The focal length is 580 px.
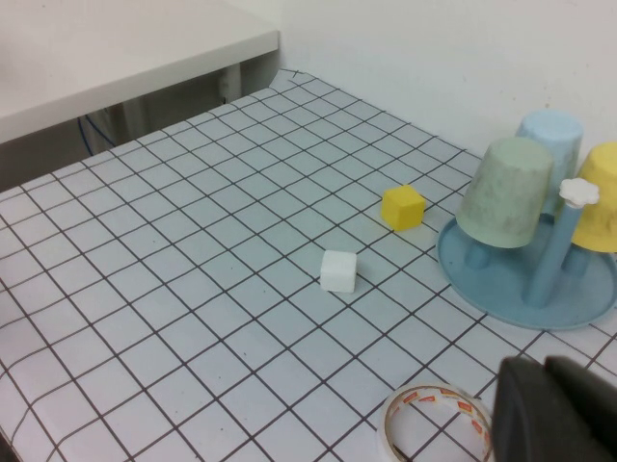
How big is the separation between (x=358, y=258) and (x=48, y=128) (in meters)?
0.50

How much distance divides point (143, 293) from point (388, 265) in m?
0.24

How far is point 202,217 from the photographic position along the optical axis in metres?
0.64

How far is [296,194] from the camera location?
67.6 centimetres

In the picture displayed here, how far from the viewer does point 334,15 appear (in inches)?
33.78

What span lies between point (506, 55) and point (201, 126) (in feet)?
1.28

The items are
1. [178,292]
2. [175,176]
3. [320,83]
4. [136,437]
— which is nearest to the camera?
[136,437]

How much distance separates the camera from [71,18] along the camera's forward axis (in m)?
0.97

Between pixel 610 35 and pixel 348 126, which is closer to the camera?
pixel 610 35

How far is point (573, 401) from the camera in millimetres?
94

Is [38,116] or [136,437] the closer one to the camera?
[136,437]

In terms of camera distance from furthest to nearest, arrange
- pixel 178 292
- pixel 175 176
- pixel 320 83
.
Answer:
pixel 320 83 → pixel 175 176 → pixel 178 292

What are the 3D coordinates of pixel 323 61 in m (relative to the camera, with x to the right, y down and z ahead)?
(0.035, -0.278, 0.911)

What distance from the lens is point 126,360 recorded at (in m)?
0.50

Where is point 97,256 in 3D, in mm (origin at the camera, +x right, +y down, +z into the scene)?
(-205, 18, 591)

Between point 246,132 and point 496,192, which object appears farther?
point 246,132

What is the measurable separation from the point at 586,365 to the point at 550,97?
315 mm

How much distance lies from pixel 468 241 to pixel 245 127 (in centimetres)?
33.9

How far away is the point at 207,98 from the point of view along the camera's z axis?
3.204ft

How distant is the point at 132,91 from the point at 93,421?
0.54 m

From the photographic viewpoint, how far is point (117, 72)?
84.0cm

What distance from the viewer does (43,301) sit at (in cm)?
54.3

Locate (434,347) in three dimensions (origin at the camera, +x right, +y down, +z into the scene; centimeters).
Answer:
(11.7, 9.7, 51.6)
